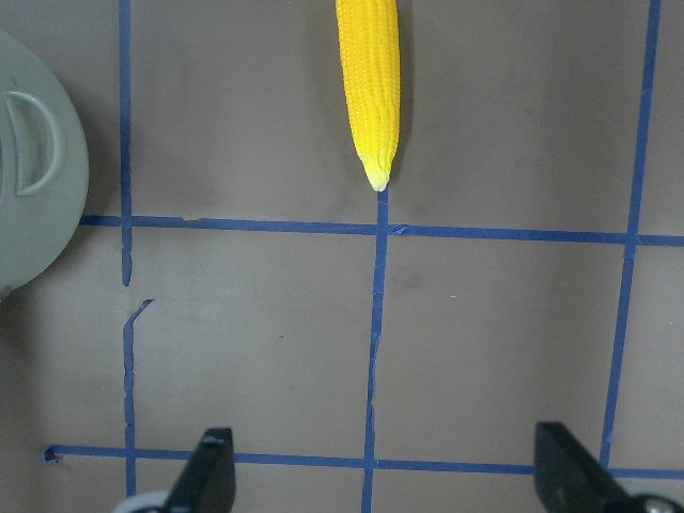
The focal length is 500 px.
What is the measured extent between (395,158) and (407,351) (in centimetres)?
18.6

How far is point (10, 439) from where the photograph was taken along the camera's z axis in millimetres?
504

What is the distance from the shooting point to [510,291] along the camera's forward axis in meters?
0.48

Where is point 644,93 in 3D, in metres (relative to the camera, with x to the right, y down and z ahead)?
(0.275, -0.150, 0.450)

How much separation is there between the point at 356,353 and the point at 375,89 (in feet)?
0.81

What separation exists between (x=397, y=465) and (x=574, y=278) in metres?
0.26

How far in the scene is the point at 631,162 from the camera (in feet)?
1.50

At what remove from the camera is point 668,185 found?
461 millimetres

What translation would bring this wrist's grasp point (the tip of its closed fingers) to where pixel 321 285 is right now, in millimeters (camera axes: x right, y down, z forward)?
(-34, -31, 318)

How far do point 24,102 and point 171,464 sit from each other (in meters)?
0.36

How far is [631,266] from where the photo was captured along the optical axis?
0.47 meters

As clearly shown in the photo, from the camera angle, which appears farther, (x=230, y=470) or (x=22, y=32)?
(x=22, y=32)

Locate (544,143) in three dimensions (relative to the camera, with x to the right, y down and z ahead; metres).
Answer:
(0.185, -0.106, 0.457)

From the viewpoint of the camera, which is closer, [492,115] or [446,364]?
[492,115]

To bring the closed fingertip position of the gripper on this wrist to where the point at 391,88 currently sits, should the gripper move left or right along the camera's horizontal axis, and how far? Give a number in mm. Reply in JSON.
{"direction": "right", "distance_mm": 28}

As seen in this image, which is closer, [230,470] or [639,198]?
[230,470]

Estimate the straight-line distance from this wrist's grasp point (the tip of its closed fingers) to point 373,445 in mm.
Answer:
365

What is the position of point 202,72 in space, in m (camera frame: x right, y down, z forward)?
(-0.128, -0.170, 0.451)

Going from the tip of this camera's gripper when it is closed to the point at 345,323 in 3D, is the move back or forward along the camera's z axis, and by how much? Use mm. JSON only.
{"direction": "forward", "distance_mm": 323}

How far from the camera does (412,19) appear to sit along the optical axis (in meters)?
0.44

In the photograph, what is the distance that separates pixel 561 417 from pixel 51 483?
0.53m

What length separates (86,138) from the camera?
0.46m

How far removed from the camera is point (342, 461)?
19.82 inches

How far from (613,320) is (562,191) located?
0.14 metres

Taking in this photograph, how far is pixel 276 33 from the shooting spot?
0.45 meters
